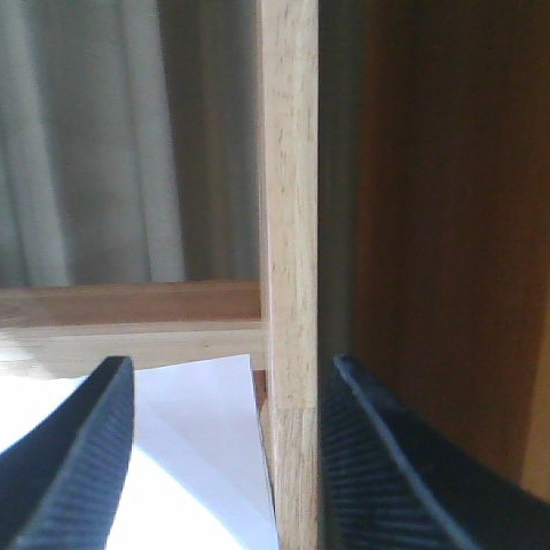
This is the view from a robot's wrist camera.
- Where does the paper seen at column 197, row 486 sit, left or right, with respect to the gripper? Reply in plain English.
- Left.
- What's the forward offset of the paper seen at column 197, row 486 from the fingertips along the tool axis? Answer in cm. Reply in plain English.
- Approximately 11.8 cm.
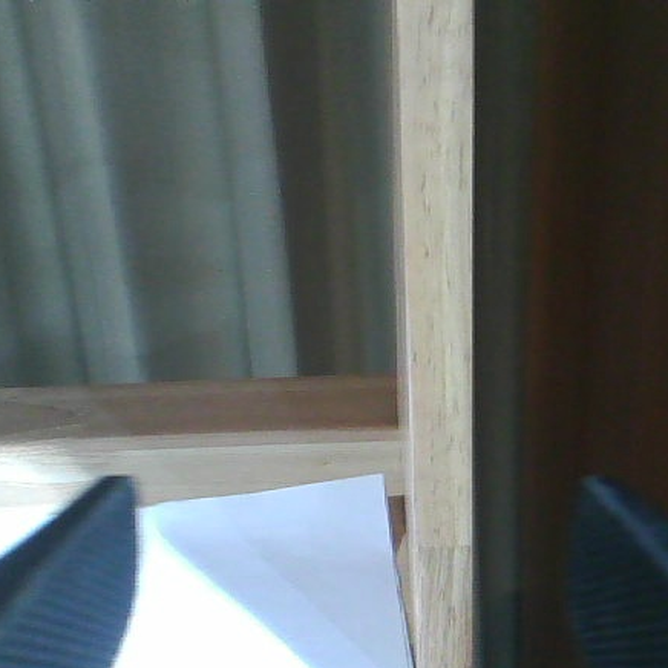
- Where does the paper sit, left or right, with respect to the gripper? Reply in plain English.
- Left.
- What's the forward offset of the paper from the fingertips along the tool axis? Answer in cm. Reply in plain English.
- Approximately 17.6 cm.
